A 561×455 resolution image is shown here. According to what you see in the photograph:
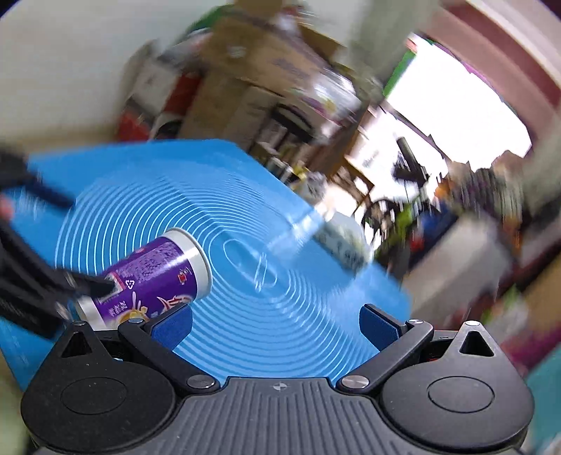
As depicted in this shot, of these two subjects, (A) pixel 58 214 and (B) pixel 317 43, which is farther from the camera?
(B) pixel 317 43

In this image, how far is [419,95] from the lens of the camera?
226.6cm

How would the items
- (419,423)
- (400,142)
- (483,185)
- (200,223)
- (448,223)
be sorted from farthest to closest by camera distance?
(448,223)
(483,185)
(400,142)
(200,223)
(419,423)

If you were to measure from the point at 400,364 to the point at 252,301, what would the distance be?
0.279 m

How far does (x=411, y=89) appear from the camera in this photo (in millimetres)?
1931

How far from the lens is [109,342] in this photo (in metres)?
0.073

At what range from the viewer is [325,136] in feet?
2.985

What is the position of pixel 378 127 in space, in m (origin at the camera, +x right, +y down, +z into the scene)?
(0.953, -1.166, 2.287)

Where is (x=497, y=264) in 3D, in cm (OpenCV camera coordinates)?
(111.8, 10.1, 101.6)

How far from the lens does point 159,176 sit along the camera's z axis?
38.9cm

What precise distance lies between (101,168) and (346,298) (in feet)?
1.544

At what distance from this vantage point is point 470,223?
4.726 ft

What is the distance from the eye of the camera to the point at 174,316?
4.30 inches

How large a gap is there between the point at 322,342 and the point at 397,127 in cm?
290.7

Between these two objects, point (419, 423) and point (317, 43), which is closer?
point (419, 423)

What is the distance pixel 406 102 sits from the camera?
2.259m

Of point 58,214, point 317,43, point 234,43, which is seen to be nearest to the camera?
point 58,214

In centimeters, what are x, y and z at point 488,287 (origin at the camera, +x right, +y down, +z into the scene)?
(109.5, 22.6, 105.6)

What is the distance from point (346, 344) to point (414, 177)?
1282mm

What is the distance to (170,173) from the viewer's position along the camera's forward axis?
1.356 feet

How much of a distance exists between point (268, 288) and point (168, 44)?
127.9 centimetres

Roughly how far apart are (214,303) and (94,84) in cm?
121.3

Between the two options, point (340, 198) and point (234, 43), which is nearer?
point (234, 43)
